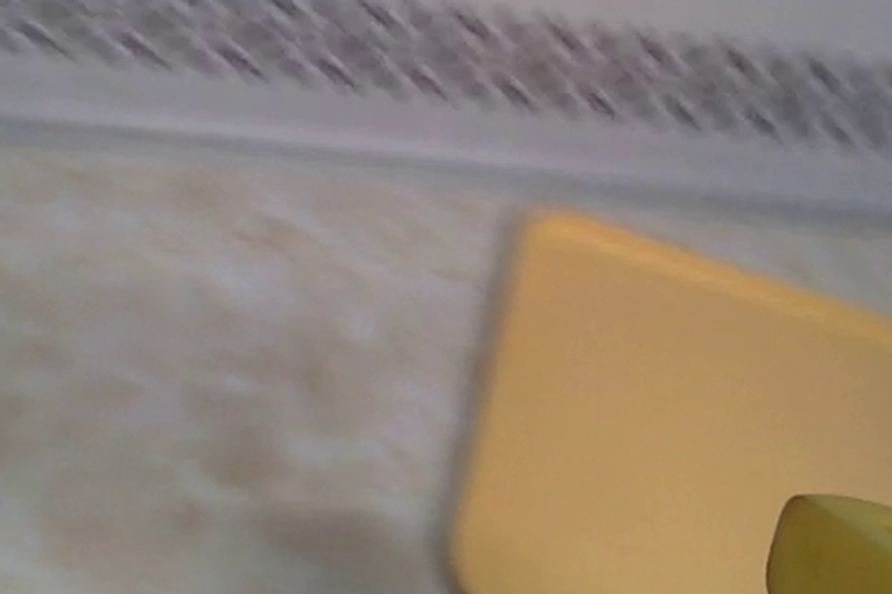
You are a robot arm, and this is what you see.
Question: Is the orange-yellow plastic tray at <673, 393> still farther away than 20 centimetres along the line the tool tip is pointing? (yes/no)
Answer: yes

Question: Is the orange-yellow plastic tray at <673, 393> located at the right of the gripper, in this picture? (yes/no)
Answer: yes

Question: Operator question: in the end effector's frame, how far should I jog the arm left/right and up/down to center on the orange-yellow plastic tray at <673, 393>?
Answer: right: 17.6 centimetres and down: 21.1 centimetres

